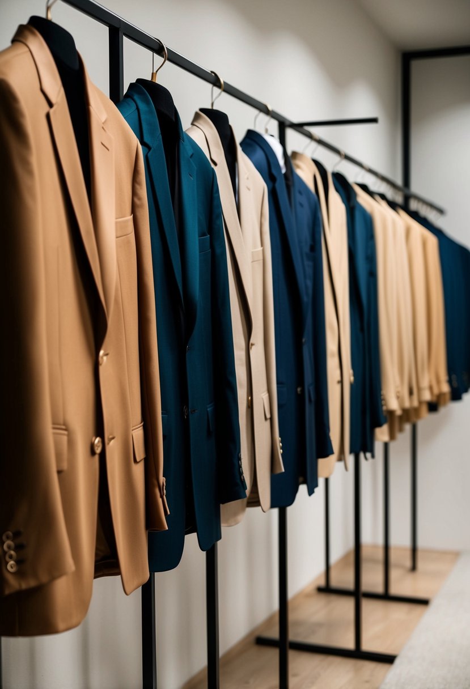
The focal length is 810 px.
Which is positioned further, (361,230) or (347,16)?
(347,16)

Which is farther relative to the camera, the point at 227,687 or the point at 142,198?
the point at 227,687

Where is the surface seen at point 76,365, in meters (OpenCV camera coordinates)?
(-0.25, 0.03, 1.26)

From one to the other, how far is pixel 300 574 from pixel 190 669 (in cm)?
117

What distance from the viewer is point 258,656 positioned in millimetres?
3150

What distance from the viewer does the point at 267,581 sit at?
11.6 ft

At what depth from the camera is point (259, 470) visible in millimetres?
2016

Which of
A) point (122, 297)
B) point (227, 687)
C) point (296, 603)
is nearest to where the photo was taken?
point (122, 297)

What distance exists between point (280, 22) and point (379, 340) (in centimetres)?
145

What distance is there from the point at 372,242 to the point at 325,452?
3.53ft

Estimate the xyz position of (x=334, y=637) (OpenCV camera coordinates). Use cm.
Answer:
(42, 124, 339)

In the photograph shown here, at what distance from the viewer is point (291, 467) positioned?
7.34ft

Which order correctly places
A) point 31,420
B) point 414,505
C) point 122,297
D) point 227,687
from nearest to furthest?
point 31,420 → point 122,297 → point 227,687 → point 414,505

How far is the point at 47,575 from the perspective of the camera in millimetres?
1118

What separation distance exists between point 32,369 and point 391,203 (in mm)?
2880

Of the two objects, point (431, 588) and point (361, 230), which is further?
point (431, 588)

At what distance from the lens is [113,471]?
1333 mm

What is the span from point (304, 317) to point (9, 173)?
49.7 inches

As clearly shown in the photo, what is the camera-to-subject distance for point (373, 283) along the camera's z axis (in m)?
3.15

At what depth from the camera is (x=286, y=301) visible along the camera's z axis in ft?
7.37

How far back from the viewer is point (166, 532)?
159cm

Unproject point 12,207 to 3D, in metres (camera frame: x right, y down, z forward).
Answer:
(-0.31, -0.19, 1.13)

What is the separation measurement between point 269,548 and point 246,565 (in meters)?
0.26
